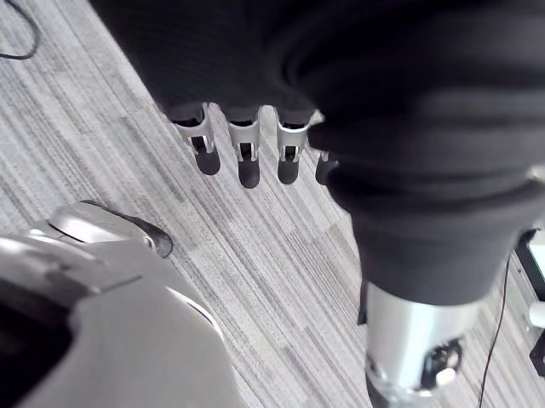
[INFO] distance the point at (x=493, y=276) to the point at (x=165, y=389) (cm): 17
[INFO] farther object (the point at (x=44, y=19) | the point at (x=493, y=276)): point at (x=44, y=19)
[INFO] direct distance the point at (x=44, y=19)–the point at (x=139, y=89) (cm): 22
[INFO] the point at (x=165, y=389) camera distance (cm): 15
